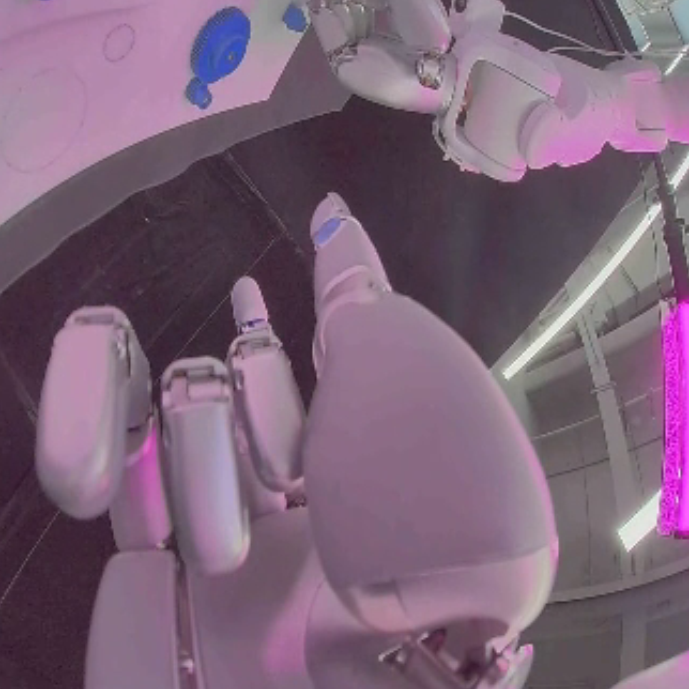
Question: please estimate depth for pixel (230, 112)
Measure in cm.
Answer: 30.2 cm

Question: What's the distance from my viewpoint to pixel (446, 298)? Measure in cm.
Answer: 116.9 cm

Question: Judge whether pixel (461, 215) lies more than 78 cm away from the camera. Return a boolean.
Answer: true

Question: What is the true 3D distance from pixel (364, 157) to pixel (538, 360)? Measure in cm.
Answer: 241.9 cm

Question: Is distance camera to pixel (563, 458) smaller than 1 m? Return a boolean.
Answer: false

